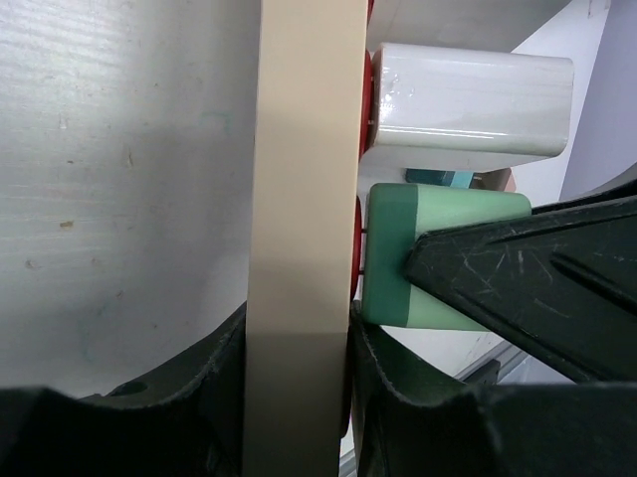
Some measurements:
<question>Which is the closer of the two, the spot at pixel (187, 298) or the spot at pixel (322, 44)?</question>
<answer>the spot at pixel (322, 44)</answer>
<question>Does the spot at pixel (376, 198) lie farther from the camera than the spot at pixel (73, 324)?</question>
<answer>no</answer>
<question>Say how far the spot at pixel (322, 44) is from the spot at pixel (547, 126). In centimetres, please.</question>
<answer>approximately 6.7 cm</answer>
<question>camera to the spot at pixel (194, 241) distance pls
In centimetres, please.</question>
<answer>approximately 15.7 cm</answer>
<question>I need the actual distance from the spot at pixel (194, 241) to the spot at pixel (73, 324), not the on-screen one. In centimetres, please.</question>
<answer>approximately 5.1 cm</answer>
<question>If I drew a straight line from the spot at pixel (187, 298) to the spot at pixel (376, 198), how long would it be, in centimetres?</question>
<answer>approximately 9.6 cm</answer>
